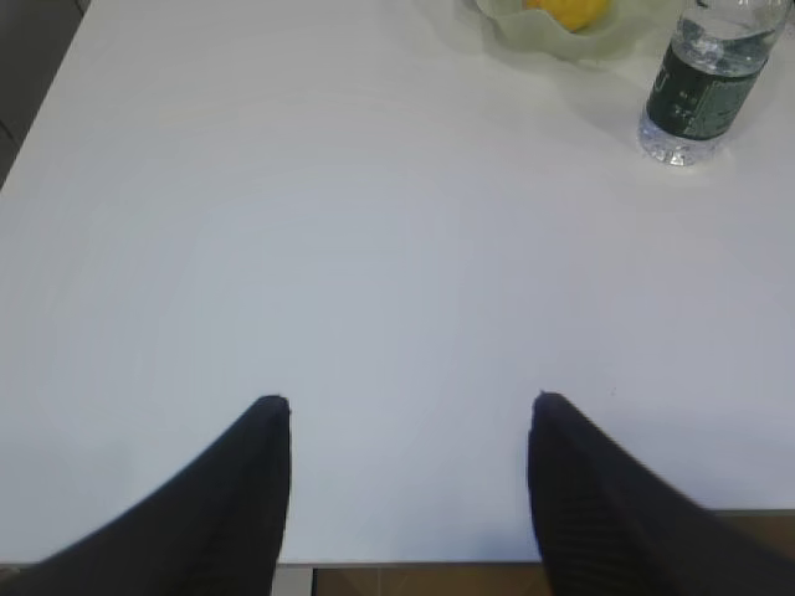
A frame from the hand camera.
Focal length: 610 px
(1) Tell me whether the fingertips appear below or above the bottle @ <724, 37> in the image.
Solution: Below
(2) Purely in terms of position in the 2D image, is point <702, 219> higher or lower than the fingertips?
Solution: Higher
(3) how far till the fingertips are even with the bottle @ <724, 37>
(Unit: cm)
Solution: 27.7 centimetres
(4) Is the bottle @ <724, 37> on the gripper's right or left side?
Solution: Right
